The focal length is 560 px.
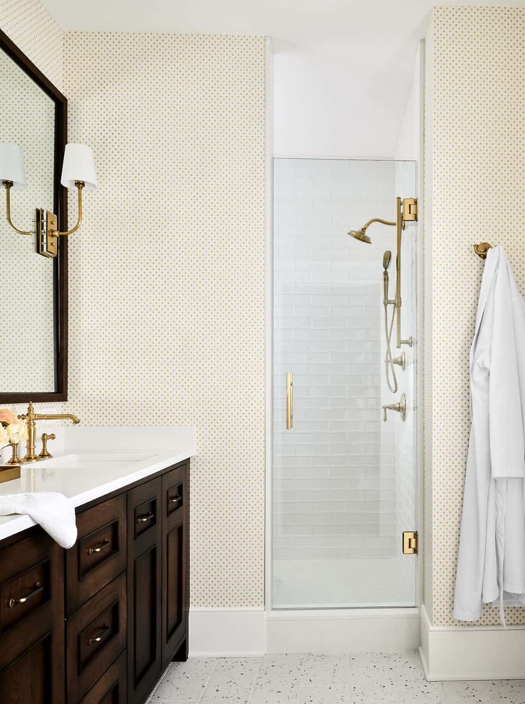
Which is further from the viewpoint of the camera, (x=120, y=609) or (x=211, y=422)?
(x=211, y=422)

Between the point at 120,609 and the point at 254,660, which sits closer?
the point at 120,609

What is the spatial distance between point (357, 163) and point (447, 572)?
1.76 m

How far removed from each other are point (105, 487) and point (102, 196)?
144 cm

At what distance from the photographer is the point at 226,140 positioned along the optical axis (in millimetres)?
2463

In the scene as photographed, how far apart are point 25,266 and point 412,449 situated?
1.78 meters

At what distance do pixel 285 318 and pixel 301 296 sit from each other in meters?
0.12

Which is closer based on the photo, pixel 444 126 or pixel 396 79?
pixel 444 126

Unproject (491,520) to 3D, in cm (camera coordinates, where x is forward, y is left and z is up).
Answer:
(213, -87, -64)

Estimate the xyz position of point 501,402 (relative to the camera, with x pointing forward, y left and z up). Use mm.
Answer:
(2109, -899, -190)

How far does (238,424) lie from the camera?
7.93 feet

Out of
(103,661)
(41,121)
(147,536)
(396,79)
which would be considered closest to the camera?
(103,661)

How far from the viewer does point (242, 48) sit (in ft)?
8.10

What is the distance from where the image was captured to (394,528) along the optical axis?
2.44 metres

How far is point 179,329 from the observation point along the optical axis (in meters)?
2.43

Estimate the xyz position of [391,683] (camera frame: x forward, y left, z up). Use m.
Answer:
(2.15, -0.50, -1.28)

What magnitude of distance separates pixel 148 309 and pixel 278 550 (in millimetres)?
1192

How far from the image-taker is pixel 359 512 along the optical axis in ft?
7.97

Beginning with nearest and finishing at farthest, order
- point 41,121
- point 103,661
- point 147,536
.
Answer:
point 103,661 < point 147,536 < point 41,121

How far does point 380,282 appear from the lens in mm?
2461

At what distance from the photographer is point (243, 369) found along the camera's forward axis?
2.42m

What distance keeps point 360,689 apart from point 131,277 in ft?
6.17

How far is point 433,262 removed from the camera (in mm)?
2304
